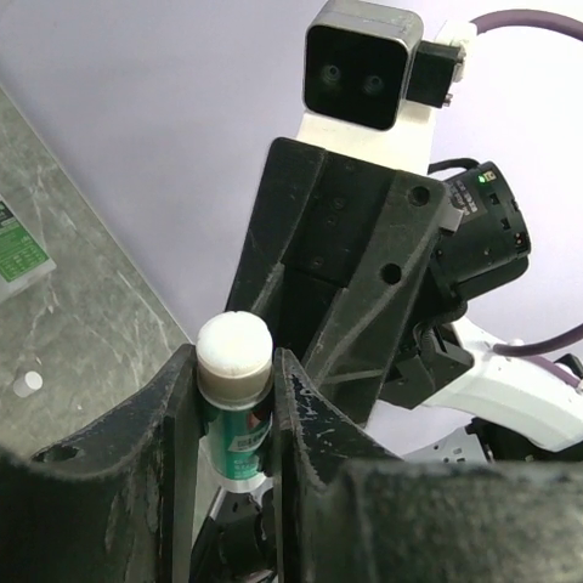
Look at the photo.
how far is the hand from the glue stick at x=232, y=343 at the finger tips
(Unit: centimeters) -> 3.2
